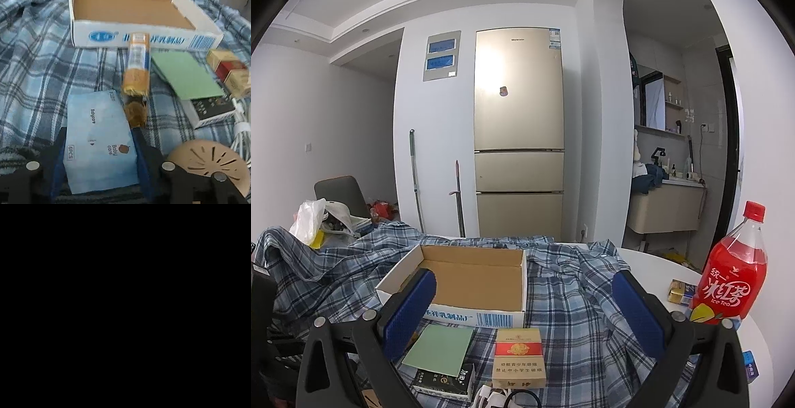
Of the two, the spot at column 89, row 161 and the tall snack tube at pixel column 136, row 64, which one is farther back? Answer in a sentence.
Looking at the spot at column 89, row 161 and the tall snack tube at pixel column 136, row 64, the one further back is the tall snack tube at pixel column 136, row 64.
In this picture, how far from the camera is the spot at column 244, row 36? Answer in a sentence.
Looking through the camera, the spot at column 244, row 36 is about 303 millimeters away.
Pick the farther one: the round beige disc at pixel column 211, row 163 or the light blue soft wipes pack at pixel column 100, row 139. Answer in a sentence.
Of the round beige disc at pixel column 211, row 163 and the light blue soft wipes pack at pixel column 100, row 139, the camera is farther from the round beige disc.
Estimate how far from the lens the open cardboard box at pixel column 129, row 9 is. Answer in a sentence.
The open cardboard box at pixel column 129, row 9 appears at a camera distance of 300 millimeters.
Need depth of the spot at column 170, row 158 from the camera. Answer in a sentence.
In this image, the depth of the spot at column 170, row 158 is roughly 140 millimeters.
